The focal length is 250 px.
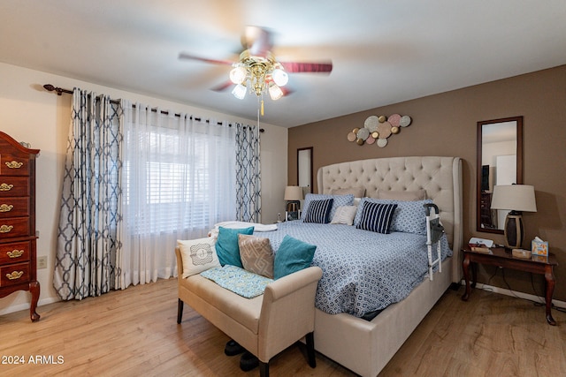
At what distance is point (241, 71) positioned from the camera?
202 centimetres

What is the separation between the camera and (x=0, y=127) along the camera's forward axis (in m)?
2.50

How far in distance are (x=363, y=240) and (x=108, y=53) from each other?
2.95 m

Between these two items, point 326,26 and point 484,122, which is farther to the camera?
point 484,122

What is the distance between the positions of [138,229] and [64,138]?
1.32 m

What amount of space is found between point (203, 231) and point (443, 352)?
3.21 m

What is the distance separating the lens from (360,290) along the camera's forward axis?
163 cm

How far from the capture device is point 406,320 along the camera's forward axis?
193cm

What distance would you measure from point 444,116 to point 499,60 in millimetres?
899

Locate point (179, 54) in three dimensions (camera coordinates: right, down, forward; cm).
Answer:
(-96, -125, 233)

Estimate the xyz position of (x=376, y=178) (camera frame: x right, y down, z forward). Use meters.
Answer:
(1.41, -0.15, 3.78)

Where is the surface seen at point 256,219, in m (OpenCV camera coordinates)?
(-0.49, 0.56, 4.49)

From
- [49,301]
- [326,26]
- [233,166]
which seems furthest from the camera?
[233,166]

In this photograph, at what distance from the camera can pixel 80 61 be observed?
2.46 meters

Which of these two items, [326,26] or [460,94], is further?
[460,94]

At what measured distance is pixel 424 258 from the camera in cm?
241

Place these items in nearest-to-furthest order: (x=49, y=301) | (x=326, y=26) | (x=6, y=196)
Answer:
(x=326, y=26) → (x=6, y=196) → (x=49, y=301)

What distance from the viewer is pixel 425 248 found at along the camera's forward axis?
2.49 metres

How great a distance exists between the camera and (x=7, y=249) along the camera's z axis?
7.36ft

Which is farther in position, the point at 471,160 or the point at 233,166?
the point at 233,166

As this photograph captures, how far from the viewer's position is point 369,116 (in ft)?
13.1

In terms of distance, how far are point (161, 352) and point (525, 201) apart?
356cm

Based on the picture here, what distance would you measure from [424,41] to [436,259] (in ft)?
6.97
